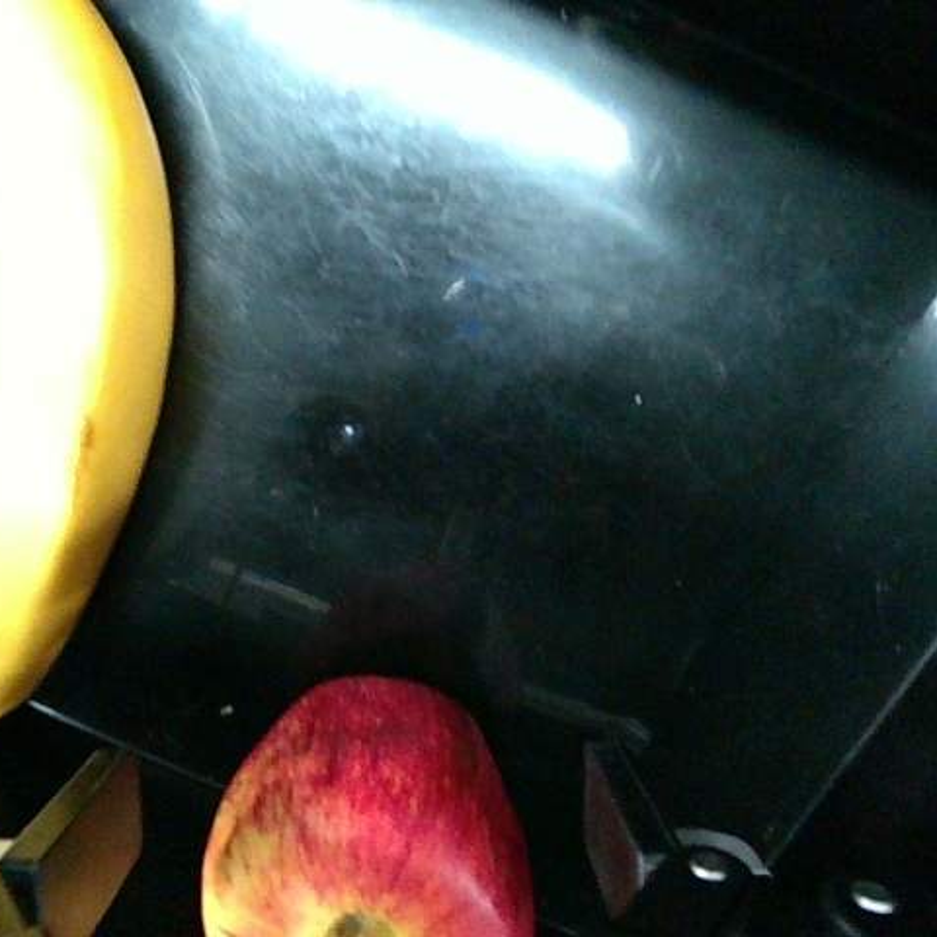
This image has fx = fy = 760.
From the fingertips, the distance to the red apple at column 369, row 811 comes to sixteen millimetres.
